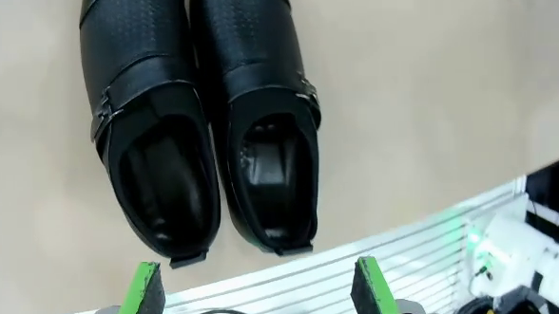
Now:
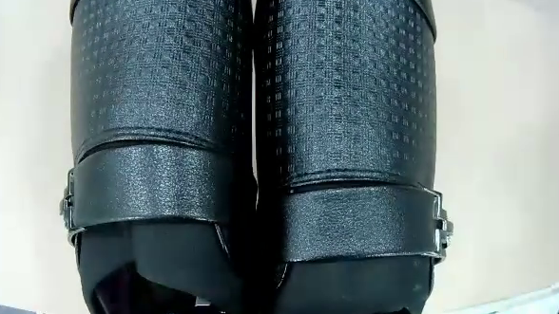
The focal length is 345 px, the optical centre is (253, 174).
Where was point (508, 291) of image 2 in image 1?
[466, 197]
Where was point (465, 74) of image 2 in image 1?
[375, 12]
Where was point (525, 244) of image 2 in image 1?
[470, 151]
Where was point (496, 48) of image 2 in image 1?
out of view
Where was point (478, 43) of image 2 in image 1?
out of view
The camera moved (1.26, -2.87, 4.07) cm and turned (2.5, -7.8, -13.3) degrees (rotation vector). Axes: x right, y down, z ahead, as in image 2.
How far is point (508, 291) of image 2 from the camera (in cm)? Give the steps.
Same point in image 1: (466, 197)
Lens distortion: too large to triangulate
Depth ~ 36.9 cm
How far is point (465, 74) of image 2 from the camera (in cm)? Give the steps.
Same point in image 1: (375, 12)
Lens distortion: too large to triangulate
Depth ~ 27.8 cm
